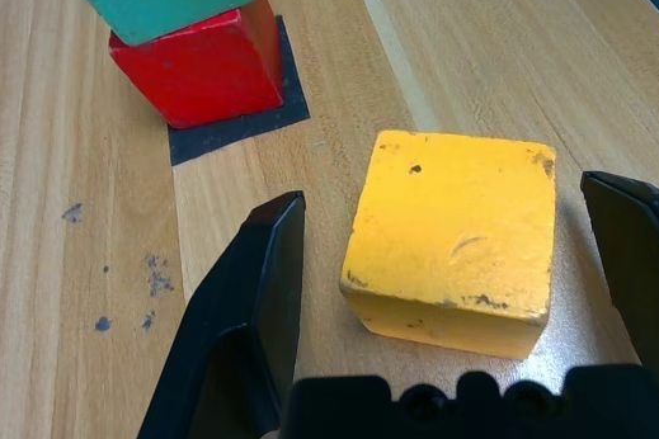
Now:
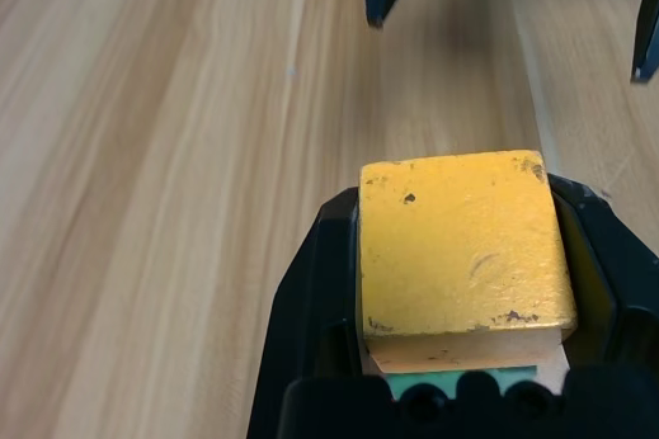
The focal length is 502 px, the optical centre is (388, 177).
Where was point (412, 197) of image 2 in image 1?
moved
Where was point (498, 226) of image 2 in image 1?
moved
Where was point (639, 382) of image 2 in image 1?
on the gripper
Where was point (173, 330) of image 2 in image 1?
out of view
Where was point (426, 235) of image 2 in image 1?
moved
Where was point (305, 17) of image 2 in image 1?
out of view
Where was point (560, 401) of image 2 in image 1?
on the gripper
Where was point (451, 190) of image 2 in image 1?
moved
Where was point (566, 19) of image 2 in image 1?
out of view
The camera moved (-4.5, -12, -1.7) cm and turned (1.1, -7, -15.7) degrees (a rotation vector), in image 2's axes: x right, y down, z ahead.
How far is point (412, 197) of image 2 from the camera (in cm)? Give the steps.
Match in image 1: it moved, so can't triangulate
Depth by eye ≈ 10.9 cm
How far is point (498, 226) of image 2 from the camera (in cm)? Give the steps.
Match in image 1: it moved, so can't triangulate
Depth by eye ≈ 10.4 cm
